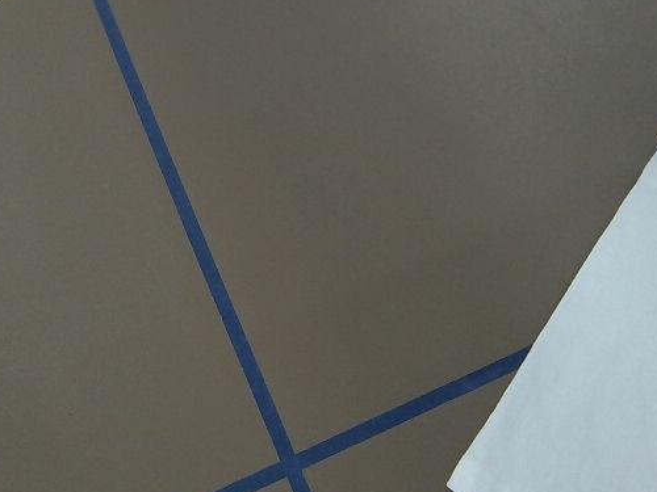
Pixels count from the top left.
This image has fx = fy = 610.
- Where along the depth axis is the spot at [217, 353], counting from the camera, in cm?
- The depth is 38.6 centimetres.
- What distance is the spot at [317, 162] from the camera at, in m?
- I'd say 0.417 metres.
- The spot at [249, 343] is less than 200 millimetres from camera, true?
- no
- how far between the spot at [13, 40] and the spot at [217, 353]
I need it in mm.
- The distance is about 280 millimetres.
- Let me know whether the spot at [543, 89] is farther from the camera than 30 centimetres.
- yes
